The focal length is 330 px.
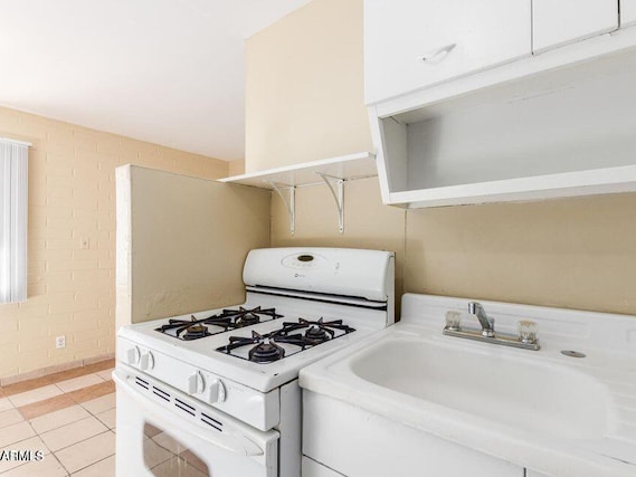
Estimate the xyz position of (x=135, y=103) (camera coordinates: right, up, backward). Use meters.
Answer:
(-1.58, 1.17, -2.86)

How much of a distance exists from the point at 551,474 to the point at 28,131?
4.22 metres

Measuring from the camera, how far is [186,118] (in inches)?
128

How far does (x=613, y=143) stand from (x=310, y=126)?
118 centimetres

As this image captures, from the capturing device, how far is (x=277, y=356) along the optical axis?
3.03 ft

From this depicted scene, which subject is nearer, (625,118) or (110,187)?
(625,118)

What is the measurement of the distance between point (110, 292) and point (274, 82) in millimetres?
3018

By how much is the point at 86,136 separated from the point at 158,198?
9.11 ft

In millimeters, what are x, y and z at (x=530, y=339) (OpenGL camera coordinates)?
(648, -307, -982)

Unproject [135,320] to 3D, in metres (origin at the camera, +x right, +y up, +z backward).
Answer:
(-0.75, -0.34, -1.36)

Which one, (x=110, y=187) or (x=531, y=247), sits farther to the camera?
(x=110, y=187)

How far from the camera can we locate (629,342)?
89 centimetres

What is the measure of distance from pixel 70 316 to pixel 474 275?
3763 millimetres

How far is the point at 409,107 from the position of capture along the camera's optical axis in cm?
101

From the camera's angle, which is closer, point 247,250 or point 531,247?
point 531,247

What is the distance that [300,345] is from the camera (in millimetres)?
1038

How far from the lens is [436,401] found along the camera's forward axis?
103cm

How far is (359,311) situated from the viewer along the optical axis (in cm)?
132

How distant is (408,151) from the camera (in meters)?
1.26

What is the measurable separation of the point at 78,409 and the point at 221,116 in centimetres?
273

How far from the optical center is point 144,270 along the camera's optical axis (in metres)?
1.39

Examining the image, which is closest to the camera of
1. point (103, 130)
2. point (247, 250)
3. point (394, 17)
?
point (394, 17)

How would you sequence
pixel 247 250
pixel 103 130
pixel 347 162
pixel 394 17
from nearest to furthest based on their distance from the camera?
pixel 394 17, pixel 347 162, pixel 247 250, pixel 103 130
